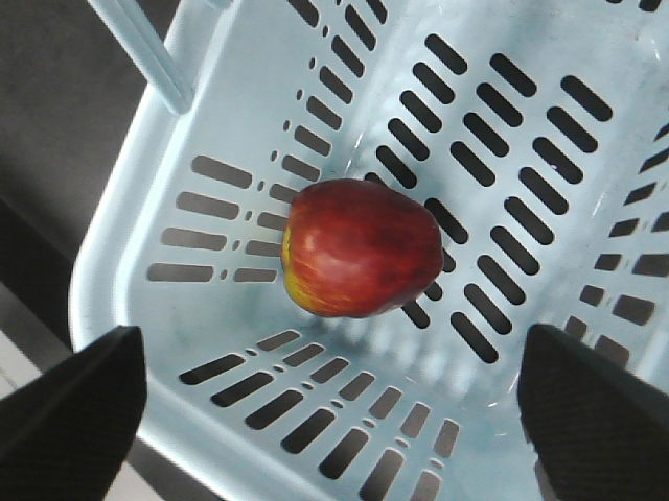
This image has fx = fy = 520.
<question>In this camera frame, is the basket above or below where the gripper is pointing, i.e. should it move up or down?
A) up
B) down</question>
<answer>A) up</answer>
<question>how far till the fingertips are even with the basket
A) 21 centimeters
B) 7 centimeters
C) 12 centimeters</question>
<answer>A) 21 centimeters</answer>
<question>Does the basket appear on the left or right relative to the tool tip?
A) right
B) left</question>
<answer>A) right</answer>
